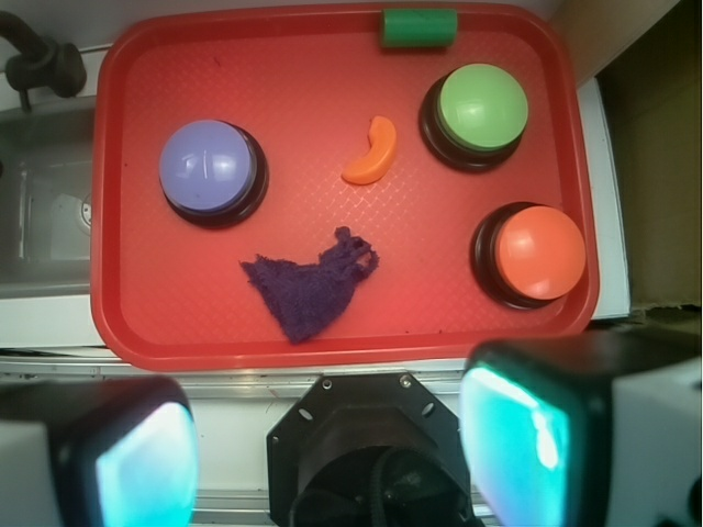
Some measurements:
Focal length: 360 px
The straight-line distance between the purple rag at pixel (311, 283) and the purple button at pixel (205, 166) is 11.8 centimeters.
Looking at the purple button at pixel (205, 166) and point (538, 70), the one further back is point (538, 70).
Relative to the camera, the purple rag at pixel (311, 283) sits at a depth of 28.0 centimeters.
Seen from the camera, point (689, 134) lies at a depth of 23.4 centimeters.
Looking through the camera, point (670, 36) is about 22.9 centimeters away.
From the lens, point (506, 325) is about 29.0 centimeters away.
